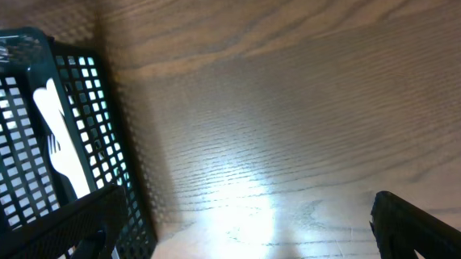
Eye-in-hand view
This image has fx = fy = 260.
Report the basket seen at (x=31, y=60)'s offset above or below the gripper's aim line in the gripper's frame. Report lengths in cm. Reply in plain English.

Just 0.3 cm up.

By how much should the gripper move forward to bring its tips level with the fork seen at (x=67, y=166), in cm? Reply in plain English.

19.3 cm more.

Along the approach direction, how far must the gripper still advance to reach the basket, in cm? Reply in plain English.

Roughly 21.9 cm ahead of the tips.

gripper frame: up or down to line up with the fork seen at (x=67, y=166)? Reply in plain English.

Shift down.

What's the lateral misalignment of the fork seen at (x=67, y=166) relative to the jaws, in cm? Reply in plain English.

For the fork seen at (x=67, y=166): 22.5 cm left.

